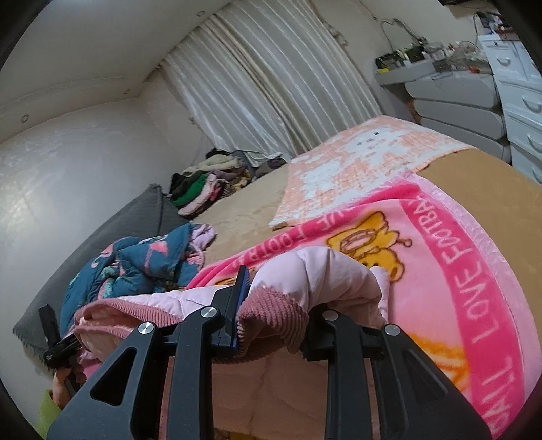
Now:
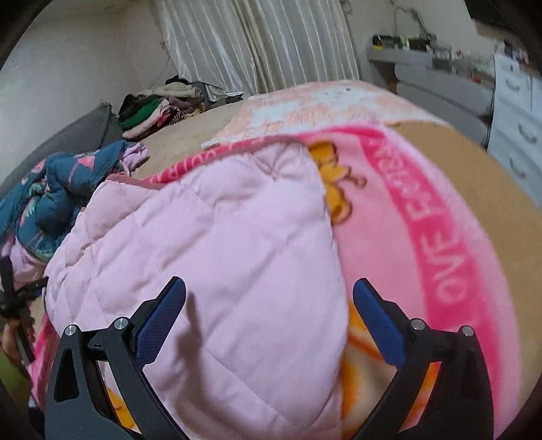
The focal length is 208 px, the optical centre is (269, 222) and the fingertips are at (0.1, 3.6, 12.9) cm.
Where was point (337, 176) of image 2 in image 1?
[390, 242]
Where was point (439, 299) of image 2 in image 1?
[468, 318]
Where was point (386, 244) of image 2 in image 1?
[430, 288]
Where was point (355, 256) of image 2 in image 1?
[408, 303]
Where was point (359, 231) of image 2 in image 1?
[410, 283]
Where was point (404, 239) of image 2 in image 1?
[442, 281]
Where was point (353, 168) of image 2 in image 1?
[400, 231]
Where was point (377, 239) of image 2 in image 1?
[423, 286]
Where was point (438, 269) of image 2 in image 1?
[467, 297]
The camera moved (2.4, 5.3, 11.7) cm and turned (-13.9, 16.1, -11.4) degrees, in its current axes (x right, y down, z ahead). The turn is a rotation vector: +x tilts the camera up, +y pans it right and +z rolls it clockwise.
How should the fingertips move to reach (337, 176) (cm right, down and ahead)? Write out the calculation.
Same point in image 1: (390, 242)
Lens distortion: too large to triangulate
Estimated depth ≈ 32.1 cm
Right of the camera ≈ 11.2 cm
Down from the camera ≈ -7.5 cm
Offset = (right, down, depth) − fingertips = (11.2, -7.5, 32.1) − (0.1, 3.6, 12.9) = (11.1, -11.1, 19.2) cm
Between the fingers? no
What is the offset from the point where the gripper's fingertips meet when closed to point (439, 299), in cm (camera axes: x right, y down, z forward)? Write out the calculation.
Same point in image 1: (468, 318)
Lens distortion: too large to triangulate
Estimated depth ≈ 14.2 cm
Right of the camera ≈ 16.6 cm
Down from the camera ≈ 7.5 cm
Offset = (right, down, depth) − fingertips = (16.6, 7.5, 14.2) − (0.1, 3.6, 12.9) = (16.5, 3.9, 1.3) cm
Between the fingers? no
